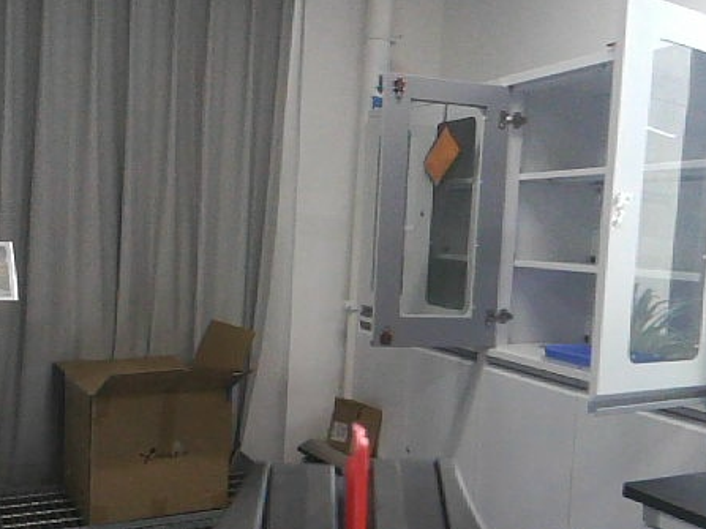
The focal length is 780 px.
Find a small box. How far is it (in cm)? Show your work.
Position in the image: (146, 420)
Edge pixels: (65, 431), (233, 415)
Apparent span = √((233 − 65)² + (431 − 415)²) = 169 px
True span ≈ 59.5 cm
Depth = focal length × true span / apparent span = 780 × 59.5 / 169 = 274.6 cm
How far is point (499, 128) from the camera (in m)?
2.355
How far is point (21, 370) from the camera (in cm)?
294.6
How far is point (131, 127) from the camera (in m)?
2.996
